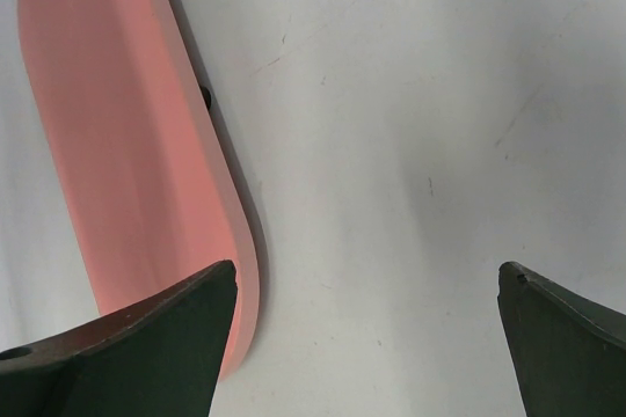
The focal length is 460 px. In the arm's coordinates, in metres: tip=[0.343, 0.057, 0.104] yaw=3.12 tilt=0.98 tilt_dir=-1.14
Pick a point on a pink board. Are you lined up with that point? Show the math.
Pink board: at (153, 204)
Where the gripper would land, going straight down: (464, 245)
Offset right in the picture: about -0.210 m
Offset up in the picture: about 0.020 m
Picture right, in the arm's axes = (cos(yaw), sin(yaw)) = (cos(3.12), sin(3.12)) = (-1.000, 0.022)
Picture up, in the arm's axes = (-sin(yaw), cos(yaw)) = (-0.022, -1.000)
Move = offset right * picture right + offset up * picture up = -0.210 * (-1.000, 0.022) + 0.020 * (-0.022, -1.000) = (0.210, -0.025) m
Target = tip + move = (0.343, 0.057) + (0.210, -0.025) = (0.553, 0.032) m
Distance to move = sqrt(0.210^2 + (-0.025)^2) = 0.211 m
Lined up (within 0.02 m)? 0.211 >= 0.02, so no
